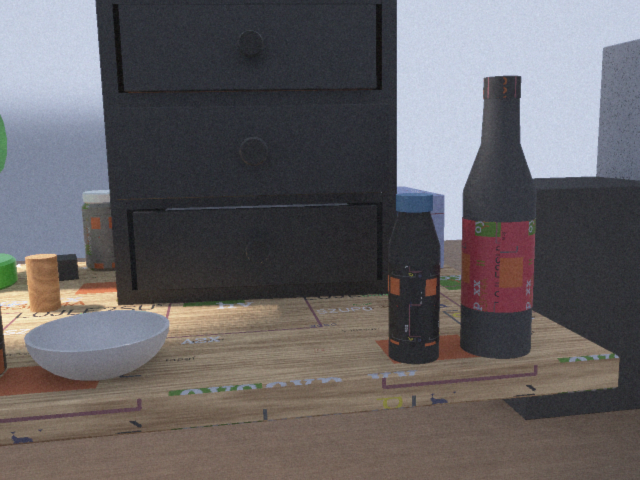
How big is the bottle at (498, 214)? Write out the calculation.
Actual size ≈ 23.1 cm
Edges: (494, 358), (503, 76)
Size in pixels = √((503 − 494)² + (358 − 76)²) = 282 px
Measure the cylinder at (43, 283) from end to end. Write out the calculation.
Actual size ≈ 6.4 cm
Edges: (40, 254), (46, 311)
Size in pixels = √((46 − 40)² + (311 − 254)²) = 57 px
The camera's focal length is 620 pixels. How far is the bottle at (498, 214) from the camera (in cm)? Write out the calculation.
Depth = focal length × actual size / size in pixels = 620 × 23.1 / 282 = 50.8 cm
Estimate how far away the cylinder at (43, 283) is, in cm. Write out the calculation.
Depth = focal length × actual size / size in pixels = 620 × 6.4 / 57 = 69.6 cm
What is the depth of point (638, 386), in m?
2.091
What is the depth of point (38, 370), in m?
0.513
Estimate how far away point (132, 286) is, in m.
0.713
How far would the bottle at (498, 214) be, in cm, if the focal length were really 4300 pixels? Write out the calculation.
Depth = focal length × actual size / size in pixels = 4300 × 23.1 / 282 = 352.2 cm
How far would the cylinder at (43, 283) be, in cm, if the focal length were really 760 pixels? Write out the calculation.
Depth = focal length × actual size / size in pixels = 760 × 6.4 / 57 = 85.3 cm
